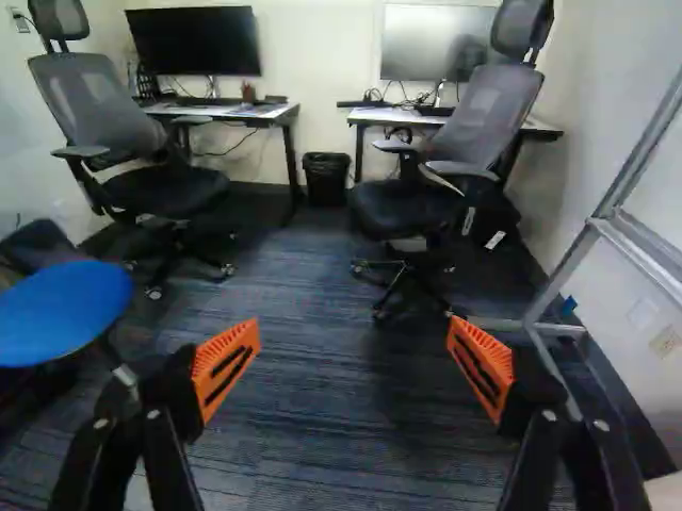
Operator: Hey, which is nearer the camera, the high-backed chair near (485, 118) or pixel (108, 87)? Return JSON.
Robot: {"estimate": "high-backed chair near (485, 118)"}
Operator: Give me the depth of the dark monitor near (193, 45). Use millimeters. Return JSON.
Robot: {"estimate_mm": 1598}
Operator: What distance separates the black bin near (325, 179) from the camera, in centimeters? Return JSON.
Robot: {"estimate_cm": 207.6}
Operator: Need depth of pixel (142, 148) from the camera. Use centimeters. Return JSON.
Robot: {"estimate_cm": 125.1}
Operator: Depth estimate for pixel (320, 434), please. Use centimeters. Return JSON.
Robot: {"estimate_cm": 89.3}
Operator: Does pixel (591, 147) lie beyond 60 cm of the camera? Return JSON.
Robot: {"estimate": true}
